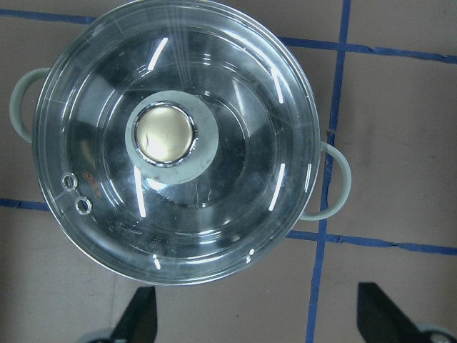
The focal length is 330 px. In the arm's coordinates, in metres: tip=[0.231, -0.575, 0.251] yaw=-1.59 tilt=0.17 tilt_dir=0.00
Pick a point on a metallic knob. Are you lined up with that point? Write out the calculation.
Metallic knob: at (164, 133)
Spot straight below the gripper: (245, 246)
Offset right in the picture ≈ -0.054 m
Offset up in the picture ≈ 0.086 m
Picture right, in the arm's axes = (cos(yaw), sin(yaw)) = (cos(-1.59), sin(-1.59)) = (-0.019, -1.000)
Picture up, in the arm's axes = (-sin(yaw), cos(yaw)) = (1.000, -0.019)
Move = offset right × picture right + offset up × picture up = -0.054 × (-0.019, -1.000) + 0.086 × (1.000, -0.019) = (0.087, 0.052) m
Goal = tip + move = (0.231, -0.575) + (0.087, 0.052) = (0.318, -0.523) m
Distance to move = √(0.087² + 0.052²) = 0.101 m
Lined up (within 0.02 m)? 0.101 ≥ 0.02, so no
